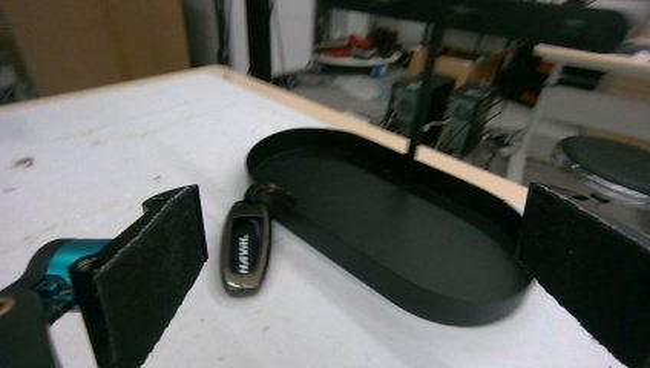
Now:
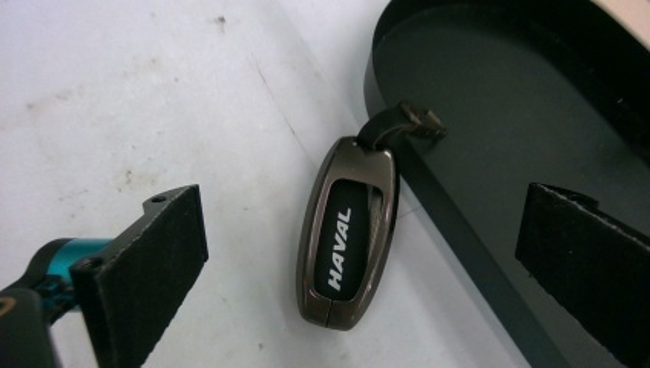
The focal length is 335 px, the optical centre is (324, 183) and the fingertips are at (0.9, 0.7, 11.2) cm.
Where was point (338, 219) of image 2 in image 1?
[240, 241]
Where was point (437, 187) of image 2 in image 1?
[301, 218]
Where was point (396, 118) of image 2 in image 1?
[261, 185]
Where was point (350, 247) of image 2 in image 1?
[250, 251]
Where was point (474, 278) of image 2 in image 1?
[333, 259]
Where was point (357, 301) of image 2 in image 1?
[256, 272]
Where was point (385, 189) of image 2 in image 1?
[262, 217]
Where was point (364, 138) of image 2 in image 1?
[246, 199]
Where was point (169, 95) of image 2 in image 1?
[127, 215]
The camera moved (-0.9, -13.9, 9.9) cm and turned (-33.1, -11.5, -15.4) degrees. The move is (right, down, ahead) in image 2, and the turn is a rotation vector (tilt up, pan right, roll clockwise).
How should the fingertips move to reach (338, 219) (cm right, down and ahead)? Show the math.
Same point in image 1: (240, 241)
Lens distortion: small
With the camera's turn undone = (240, 241) rotated by (33.1, 11.5, 15.4) degrees = (321, 25)
Parallax in y = 25 − 219 = -194 px
Pixels from centre = 25 − 183 = -158 px
Depth = (focal length × move down − pixels from centre × move ahead) / parallax = (335 × (-13.9) − (-158) × 9.9) / (-194) = (-4656.5 − (-1564.2)) / (-194) = -3092.3 / (-194) = 15.9 cm
Right of the camera = (x − centre x) × depth / focal length = (338 − 324) × 15.9 / 335 = 0.7 cm
Down from the camera = (y − centre y) × depth / focal length = (219 − 183) × 15.9 / 335 = 1.7 cm
From the fingertips = (right, down, depth) − fingertips = (0.7, 1.7, 15.9) − (0.9, 0.7, 11.2) = (-0.2, 1.0, 4.7) cm
Between the fingers? no
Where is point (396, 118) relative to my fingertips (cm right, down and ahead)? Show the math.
Same point in image 1: (261, 185)
Lens distortion: small
With the camera's turn undone = (261, 185) rotated by (33.1, 11.5, 15.4) degrees = (356, -40)
Parallax in y = -40 − 118 = -158 px
Pixels from centre = -40 − 183 = -223 px
Depth = (focal length × move down − pixels from centre × move ahead) / parallax = (335 × (-13.9) − (-223) × 9.9) / (-158) = (-4656.5 − (-2207.7)) / (-158) = -2448.8 / (-158) = 15.5 cm
Right of the camera = (x − centre x) × depth / focal length = (396 − 324) × 15.5 / 335 = 3.3 cm
Down from the camera = (y − centre y) × depth / focal length = (118 − 183) × 15.5 / 335 = -3.0 cm
From the fingertips = (right, down, depth) − fingertips = (3.3, -3.0, 15.5) − (0.9, 0.7, 11.2) = (2.4, -3.7, 4.3) cm
Between the fingers? no
